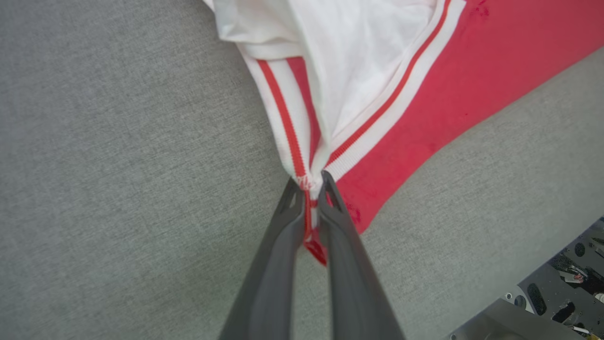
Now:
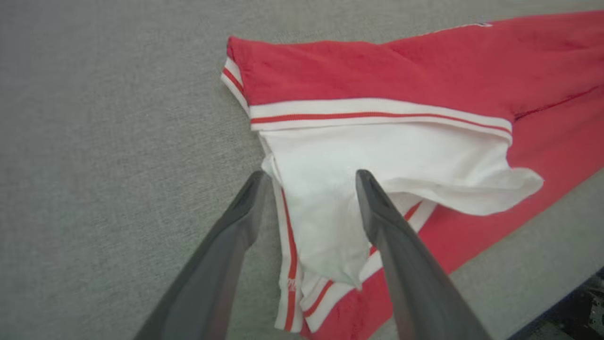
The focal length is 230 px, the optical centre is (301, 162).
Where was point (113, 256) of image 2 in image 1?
[155, 266]
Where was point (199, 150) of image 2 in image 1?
[226, 141]
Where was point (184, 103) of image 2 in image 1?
[195, 82]
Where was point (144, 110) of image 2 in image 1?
[146, 95]
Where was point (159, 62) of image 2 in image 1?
[149, 25]
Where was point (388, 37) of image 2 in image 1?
out of view
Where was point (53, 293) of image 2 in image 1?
[98, 310]
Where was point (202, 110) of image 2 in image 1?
[219, 90]
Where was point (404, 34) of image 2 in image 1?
out of view
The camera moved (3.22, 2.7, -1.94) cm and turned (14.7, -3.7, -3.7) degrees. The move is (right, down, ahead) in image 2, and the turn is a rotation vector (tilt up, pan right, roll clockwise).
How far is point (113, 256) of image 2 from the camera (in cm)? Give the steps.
In image 1: (155, 266)
Lens distortion: too large to triangulate
Depth by eye ≈ 12.8 cm
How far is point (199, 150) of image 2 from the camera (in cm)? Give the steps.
In image 1: (226, 141)
Lens distortion: small
Corrected for the turn = (226, 141) rotated by (-14.7, 3.7, 3.7) degrees = (241, 196)
Shift in y = 196 − 150 = 46 px
Pixels from centre = 196 − 162 = 34 px
Depth = (focal length × move down − pixels from centre × move ahead) / shift = (230 × 2.7 − 34 × (-1.94)) / 46 = (621 − (-65.96)) / 46 = 686.96 / 46 = 14.9 cm
